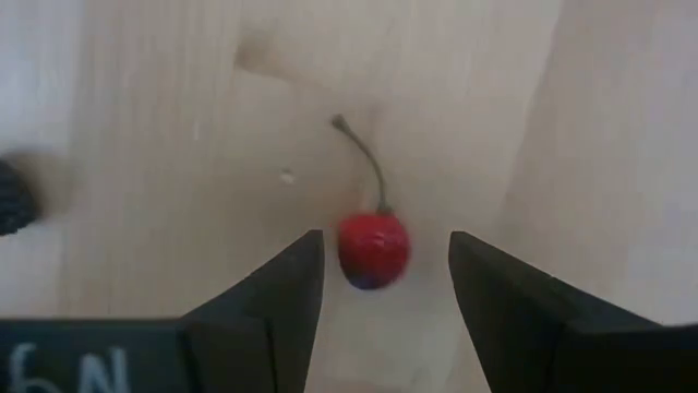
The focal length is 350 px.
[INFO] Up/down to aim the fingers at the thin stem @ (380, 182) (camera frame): up
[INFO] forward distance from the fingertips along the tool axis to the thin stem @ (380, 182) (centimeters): 1.2
